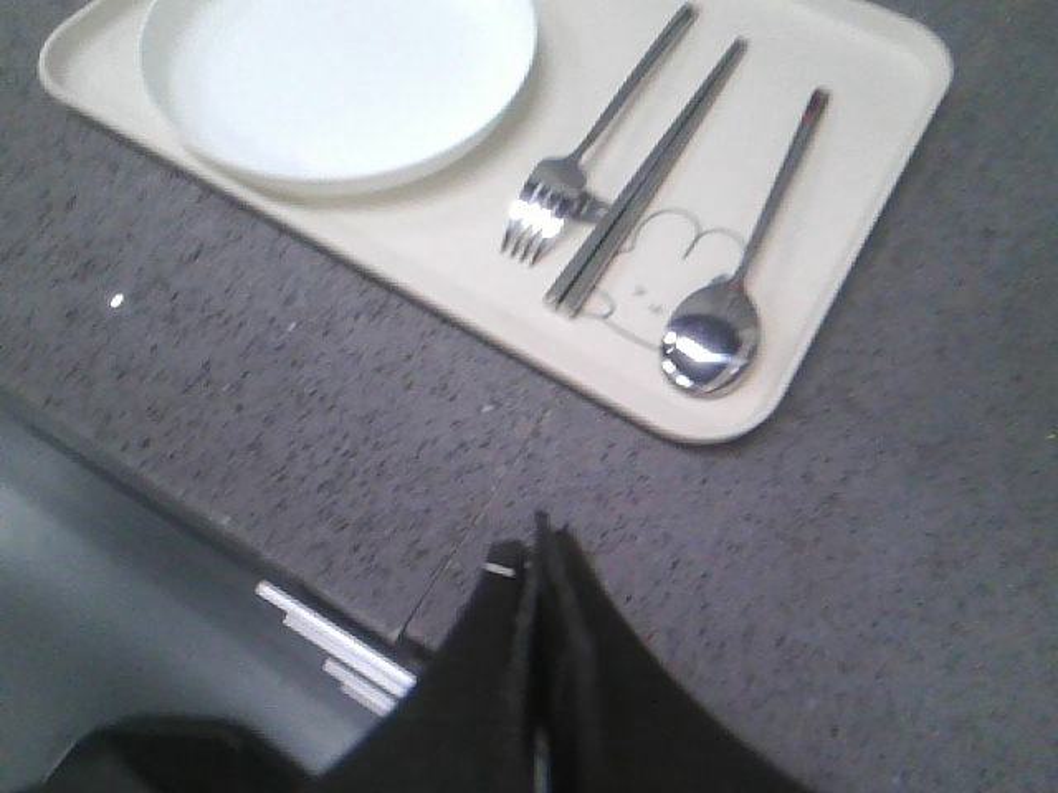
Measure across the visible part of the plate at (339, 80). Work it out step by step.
True span: about 16.7 cm
Edges: (152, 98), (516, 98)
Apparent span = 516 - 152 = 364 px
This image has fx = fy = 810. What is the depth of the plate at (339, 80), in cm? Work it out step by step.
Depth = focal length * true span / apparent span = 810 * 16.7 / 364 = 37.2 cm
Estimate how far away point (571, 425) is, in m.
0.314
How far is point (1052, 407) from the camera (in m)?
0.321
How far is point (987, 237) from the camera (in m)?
0.362
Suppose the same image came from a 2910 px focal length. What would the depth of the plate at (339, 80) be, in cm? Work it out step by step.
Depth = focal length * true span / apparent span = 2910 * 16.7 / 364 = 133.5 cm
